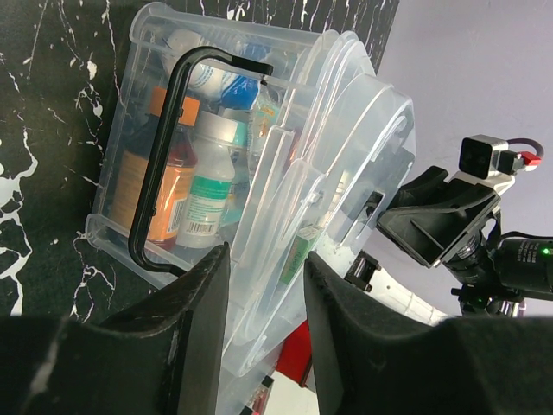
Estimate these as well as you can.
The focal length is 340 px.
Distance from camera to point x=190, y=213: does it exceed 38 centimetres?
No.
